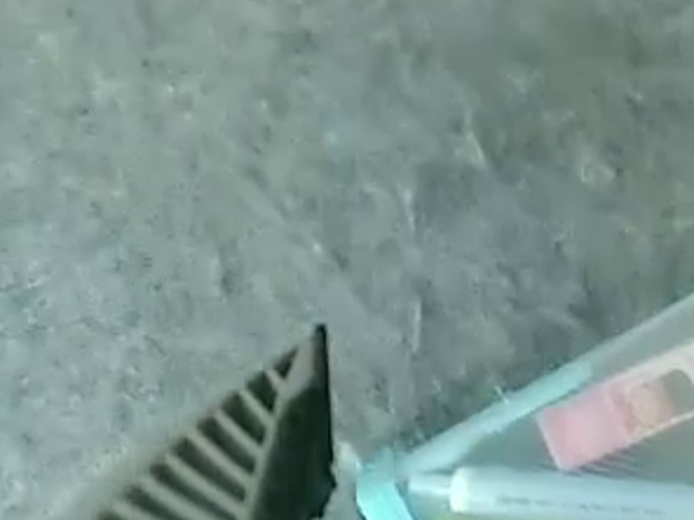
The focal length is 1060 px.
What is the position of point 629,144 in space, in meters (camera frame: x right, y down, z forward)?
(0.074, -0.030, 0.272)

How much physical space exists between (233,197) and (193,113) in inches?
1.09

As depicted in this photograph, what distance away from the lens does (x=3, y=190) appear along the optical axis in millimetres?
320

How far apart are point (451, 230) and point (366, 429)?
5.7cm

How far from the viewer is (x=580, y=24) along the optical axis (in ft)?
0.92

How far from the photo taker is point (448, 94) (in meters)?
0.28

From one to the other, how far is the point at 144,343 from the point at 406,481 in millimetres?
85

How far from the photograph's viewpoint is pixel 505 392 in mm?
270

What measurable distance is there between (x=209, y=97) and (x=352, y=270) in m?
0.07

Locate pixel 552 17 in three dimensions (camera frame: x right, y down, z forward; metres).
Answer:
(0.055, -0.066, 0.281)

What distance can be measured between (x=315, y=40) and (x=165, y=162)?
55mm

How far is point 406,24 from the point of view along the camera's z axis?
290mm

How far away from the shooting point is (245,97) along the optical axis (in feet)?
0.98

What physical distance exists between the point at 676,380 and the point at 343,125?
11.1 centimetres

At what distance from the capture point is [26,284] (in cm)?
31.5

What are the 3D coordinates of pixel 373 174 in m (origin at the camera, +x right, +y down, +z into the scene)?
(0.007, -0.023, 0.286)

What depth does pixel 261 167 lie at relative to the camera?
0.29 metres

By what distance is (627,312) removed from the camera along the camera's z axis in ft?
0.87
